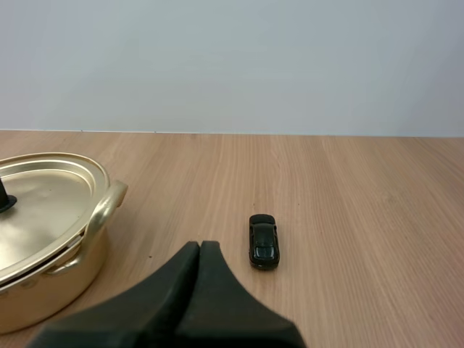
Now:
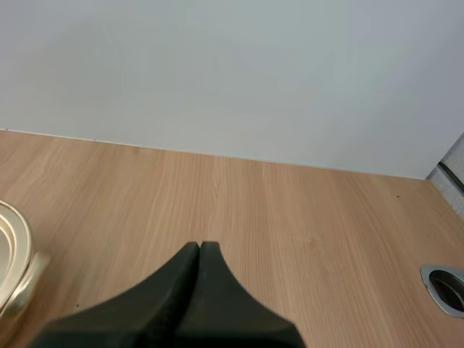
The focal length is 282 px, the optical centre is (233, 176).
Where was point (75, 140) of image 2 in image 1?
[138, 133]
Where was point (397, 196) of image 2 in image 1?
out of view
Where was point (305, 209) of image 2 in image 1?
[376, 171]
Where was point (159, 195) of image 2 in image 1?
[219, 168]
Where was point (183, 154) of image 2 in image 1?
[238, 136]
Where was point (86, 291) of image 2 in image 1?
[157, 245]
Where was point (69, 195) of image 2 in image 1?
[136, 172]
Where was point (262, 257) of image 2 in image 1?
[336, 213]
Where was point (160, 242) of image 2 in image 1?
[226, 204]
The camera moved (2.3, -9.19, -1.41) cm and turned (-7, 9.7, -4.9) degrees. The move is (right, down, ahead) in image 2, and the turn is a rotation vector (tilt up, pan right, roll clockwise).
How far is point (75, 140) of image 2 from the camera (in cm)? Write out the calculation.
Match in image 1: (138, 133)
Lens distortion: small
With the camera's turn undone = (138, 133) rotated by (7, -9.7, 4.9) degrees = (83, 81)
Disparity in y = 81 - 140 = -59 px
Pixels from centre = 81 - 176 = -95 px
Depth = (focal length * move down - pixels from centre * move ahead) / disparity = (282 * (-9.19) - (-95) * (-1.41)) / (-59) = (-2591.58 - 133.95) / (-59) = -2725.53 / (-59) = 46.2 cm
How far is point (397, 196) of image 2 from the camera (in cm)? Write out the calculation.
Match in image 1: out of view, so can't triangulate
Depth by eye ≈ 48.1 cm
